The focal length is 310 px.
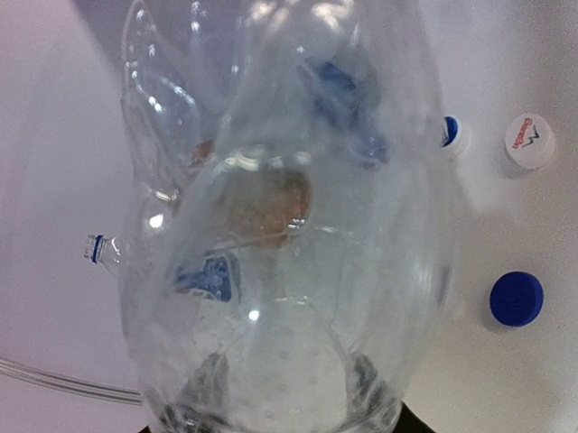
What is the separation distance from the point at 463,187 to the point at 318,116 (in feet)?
0.481

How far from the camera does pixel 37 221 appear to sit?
52.1cm

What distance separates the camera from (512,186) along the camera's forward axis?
152 mm

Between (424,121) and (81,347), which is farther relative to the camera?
(81,347)

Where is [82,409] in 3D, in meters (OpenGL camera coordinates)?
(-0.495, -0.480, -0.525)

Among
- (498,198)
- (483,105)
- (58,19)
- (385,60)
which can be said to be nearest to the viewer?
(498,198)

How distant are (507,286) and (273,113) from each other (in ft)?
0.776

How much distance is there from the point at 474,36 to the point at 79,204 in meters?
0.719

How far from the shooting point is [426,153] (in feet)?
0.696

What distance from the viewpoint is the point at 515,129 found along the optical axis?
0.145 metres

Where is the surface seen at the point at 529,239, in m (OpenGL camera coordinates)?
(0.136, -0.016, -0.135)

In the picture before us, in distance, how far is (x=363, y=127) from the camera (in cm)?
26.0

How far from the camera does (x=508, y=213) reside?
0.151 metres

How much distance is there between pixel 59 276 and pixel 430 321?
72.0 centimetres

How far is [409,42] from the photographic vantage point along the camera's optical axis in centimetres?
24.7

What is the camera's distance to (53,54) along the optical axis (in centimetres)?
48.0

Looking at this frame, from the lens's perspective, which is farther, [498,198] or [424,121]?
[424,121]

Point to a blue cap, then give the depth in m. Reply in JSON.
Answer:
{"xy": [517, 299], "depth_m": 0.128}
